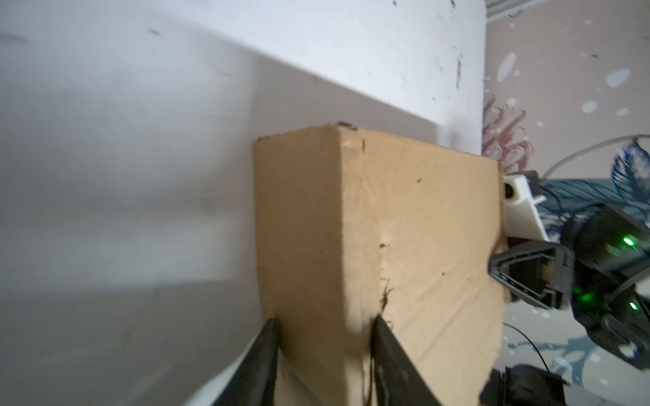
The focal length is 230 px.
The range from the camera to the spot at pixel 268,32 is 97 mm.
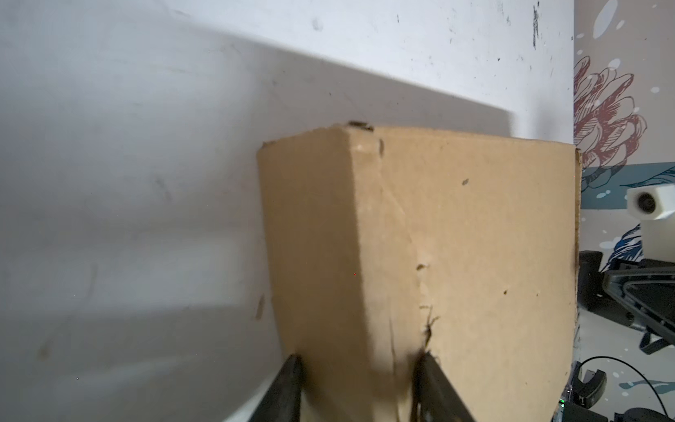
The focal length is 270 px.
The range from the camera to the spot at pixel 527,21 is 307 mm.
